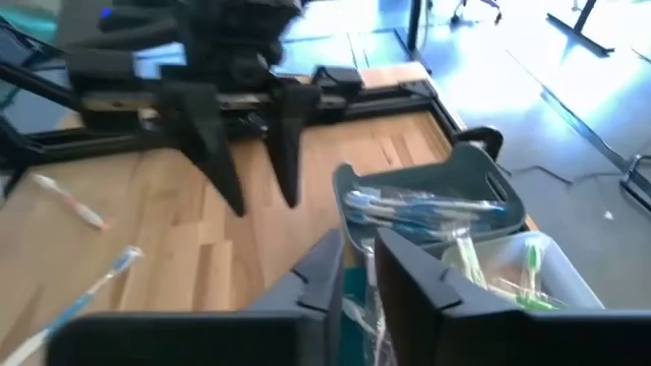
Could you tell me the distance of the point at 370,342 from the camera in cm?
30.7

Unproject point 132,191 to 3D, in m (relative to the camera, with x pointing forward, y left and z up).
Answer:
(0.516, 0.315, -0.014)

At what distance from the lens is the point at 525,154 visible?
1.763m

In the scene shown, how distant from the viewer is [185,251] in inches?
17.18

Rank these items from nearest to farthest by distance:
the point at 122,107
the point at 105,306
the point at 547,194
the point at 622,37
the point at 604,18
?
1. the point at 122,107
2. the point at 105,306
3. the point at 547,194
4. the point at 622,37
5. the point at 604,18

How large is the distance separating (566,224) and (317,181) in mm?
1426

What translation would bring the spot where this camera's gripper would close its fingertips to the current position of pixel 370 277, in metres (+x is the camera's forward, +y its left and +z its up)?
(0.209, -0.027, -0.073)

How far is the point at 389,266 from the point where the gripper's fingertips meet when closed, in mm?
23

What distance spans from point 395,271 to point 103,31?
987 millimetres

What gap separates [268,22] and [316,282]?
180 mm

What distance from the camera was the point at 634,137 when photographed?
1795 millimetres

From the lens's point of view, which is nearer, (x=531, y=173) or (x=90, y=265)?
(x=90, y=265)

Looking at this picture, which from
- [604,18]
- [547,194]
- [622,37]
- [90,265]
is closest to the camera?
[90,265]

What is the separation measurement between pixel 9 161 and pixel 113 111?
0.531 meters

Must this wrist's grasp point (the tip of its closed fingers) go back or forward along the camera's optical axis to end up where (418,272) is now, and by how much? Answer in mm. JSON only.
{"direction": "back", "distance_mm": 37}

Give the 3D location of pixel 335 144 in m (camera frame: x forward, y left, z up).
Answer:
(0.570, -0.006, 0.065)

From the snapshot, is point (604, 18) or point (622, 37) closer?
point (622, 37)

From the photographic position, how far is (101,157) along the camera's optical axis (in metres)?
0.577

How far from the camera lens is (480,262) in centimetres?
34.7

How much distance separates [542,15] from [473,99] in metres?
1.578

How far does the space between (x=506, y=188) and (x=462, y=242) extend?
0.113 meters

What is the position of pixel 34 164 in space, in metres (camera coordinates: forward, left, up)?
(0.558, 0.511, 0.032)

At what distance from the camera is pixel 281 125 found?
0.213 m

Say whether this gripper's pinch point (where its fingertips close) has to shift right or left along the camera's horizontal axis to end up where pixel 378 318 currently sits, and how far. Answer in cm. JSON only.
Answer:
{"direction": "right", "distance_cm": 3.3}

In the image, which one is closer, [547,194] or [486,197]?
[486,197]

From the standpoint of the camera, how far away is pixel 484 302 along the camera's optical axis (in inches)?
2.39

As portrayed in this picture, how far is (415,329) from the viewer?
7.0 cm
